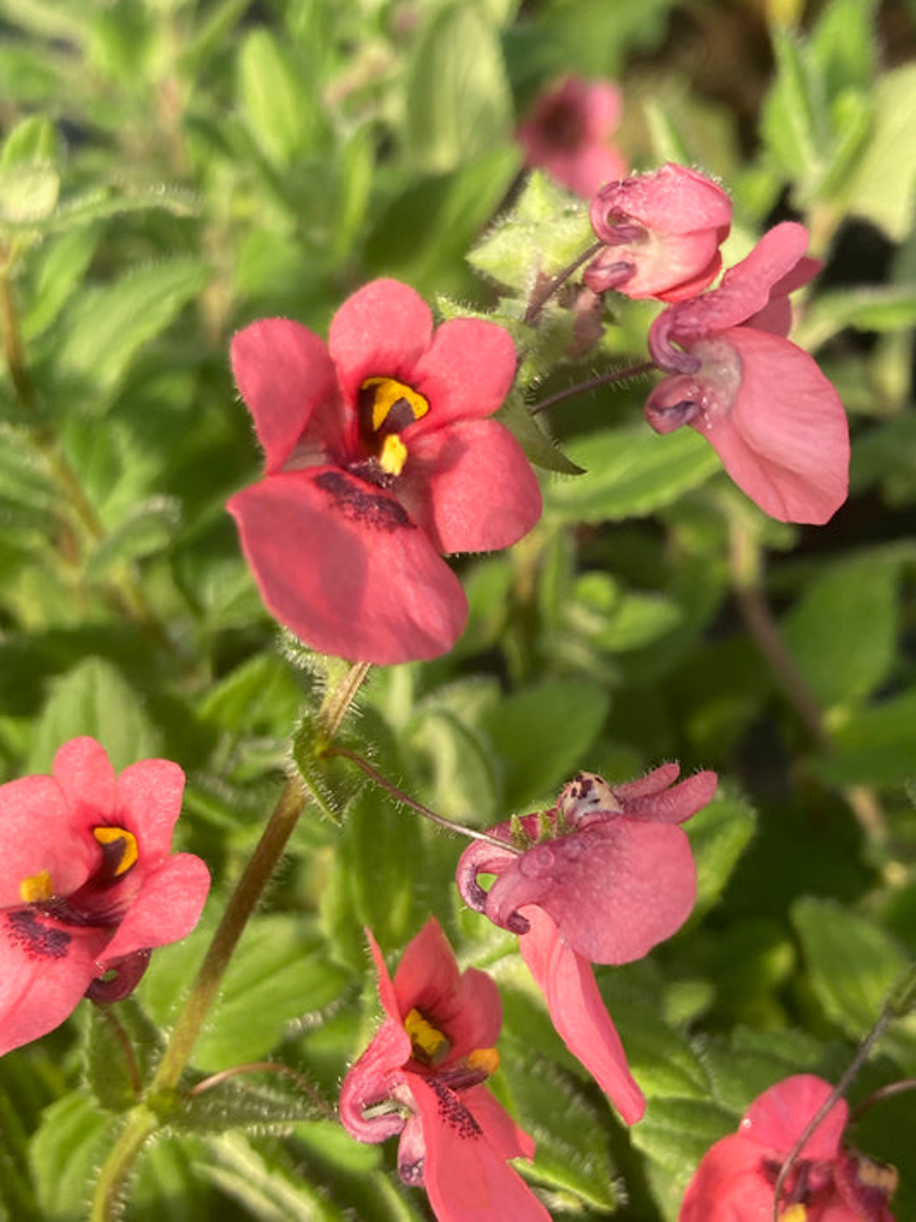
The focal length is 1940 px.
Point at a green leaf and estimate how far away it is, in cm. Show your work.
Pixel: (251, 987)
Opposite edges: (157, 1018), (335, 965)
Apparent span = √((335 - 157)² + (1018 - 965)²) = 186 px
Actual span ≈ 1.5 cm
Depth = focal length · actual span / apparent span = 1940 · 1.5 / 186 = 15.6 cm
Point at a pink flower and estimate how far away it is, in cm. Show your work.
Pixel: (377, 470)
Opposite edges: (366, 659), (390, 281)
Apparent span = √((390 - 366)² + (659 - 281)²) = 379 px
Actual span ≈ 2.2 cm
Depth = focal length · actual span / apparent span = 1940 · 2.2 / 379 = 11.3 cm
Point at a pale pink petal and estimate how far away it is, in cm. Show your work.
Pixel: (348, 568)
Opposite edges: (243, 490), (452, 643)
Apparent span = √((452 - 243)² + (643 - 490)²) = 259 px
Actual span ≈ 1.5 cm
Depth = focal length · actual span / apparent span = 1940 · 1.5 / 259 = 11.2 cm
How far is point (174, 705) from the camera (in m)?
0.181
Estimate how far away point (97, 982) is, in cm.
12.4
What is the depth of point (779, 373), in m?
0.116
